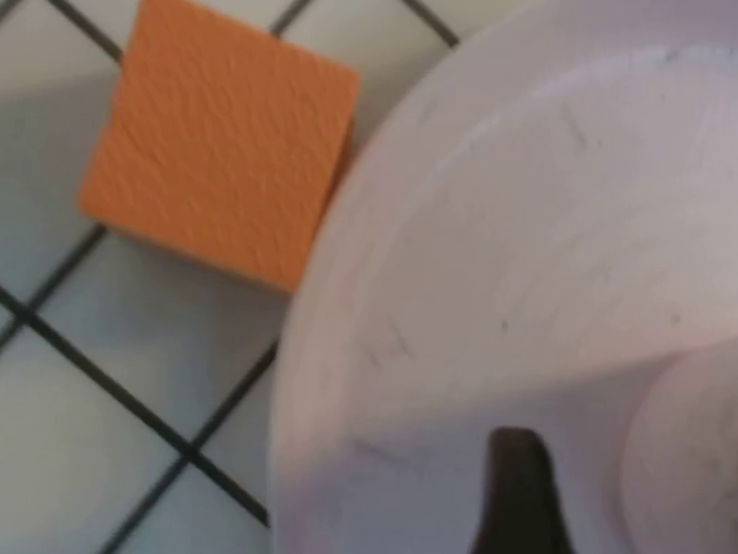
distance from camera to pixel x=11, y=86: 18 centimeters
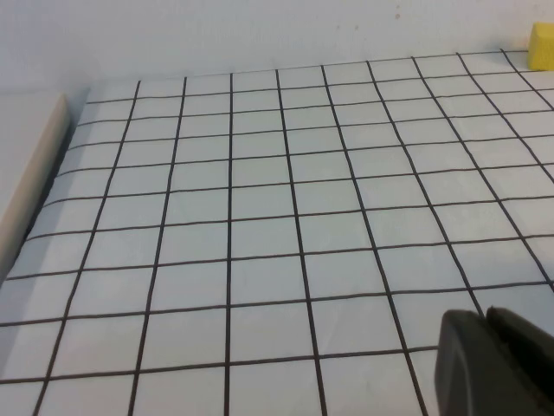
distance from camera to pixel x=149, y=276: 39 centimeters
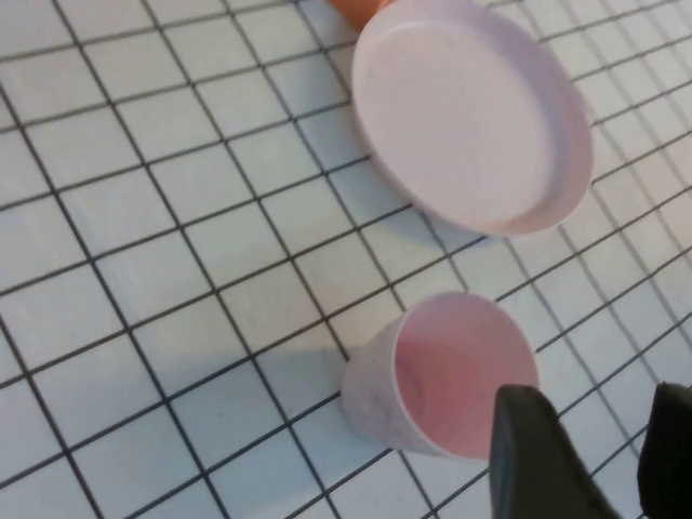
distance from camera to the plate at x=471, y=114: 47 centimeters
